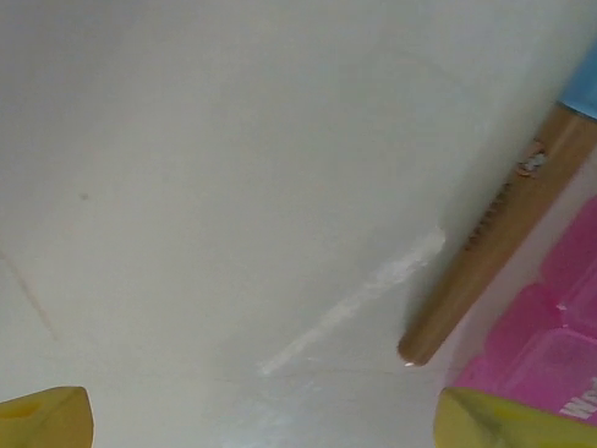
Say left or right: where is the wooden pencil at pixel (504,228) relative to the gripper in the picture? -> Right
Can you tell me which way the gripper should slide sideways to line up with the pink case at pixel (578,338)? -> Right
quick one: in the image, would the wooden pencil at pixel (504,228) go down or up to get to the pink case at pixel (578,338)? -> Down
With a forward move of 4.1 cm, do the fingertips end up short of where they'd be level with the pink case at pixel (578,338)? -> No
